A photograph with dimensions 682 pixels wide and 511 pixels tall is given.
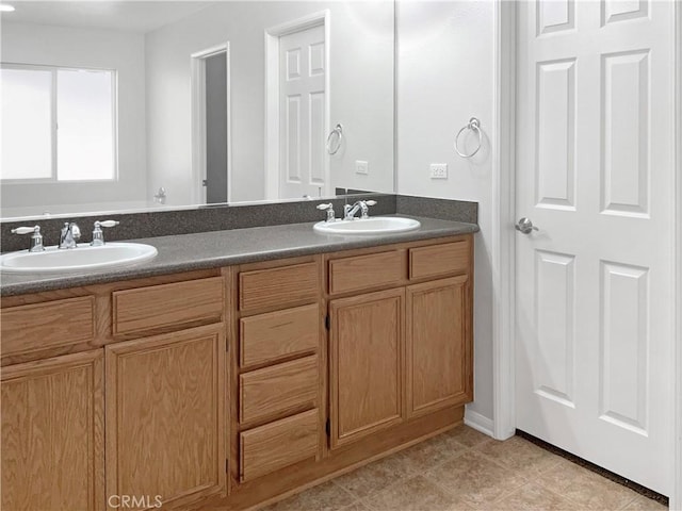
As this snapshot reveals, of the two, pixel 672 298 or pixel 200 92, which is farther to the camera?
pixel 200 92

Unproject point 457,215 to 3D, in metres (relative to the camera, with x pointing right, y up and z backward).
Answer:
(0.53, 0.18, -2.86)

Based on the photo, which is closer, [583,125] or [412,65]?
[583,125]

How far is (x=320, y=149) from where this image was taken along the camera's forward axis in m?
2.96

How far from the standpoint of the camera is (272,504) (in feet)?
7.47

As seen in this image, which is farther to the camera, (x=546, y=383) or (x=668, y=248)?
(x=546, y=383)

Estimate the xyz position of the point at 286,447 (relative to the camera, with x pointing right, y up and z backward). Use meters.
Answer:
(-0.19, -0.68, -2.25)

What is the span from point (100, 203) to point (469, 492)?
1730 mm

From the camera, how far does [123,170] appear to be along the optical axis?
2.40m

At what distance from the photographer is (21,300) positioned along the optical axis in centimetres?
167

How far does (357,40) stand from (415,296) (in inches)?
50.6

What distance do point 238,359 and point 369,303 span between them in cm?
60

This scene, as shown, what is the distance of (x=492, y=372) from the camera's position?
9.11ft

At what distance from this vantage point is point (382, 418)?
255 centimetres

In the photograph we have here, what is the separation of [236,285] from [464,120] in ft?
4.31

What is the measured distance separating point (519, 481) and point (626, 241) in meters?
0.99

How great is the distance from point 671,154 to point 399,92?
1335 millimetres

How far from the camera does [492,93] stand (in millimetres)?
2633

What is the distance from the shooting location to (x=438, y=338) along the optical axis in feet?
8.90

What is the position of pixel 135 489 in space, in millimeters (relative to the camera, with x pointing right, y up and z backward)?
(-623, -711, -1928)

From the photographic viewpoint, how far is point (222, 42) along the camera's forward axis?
261 cm
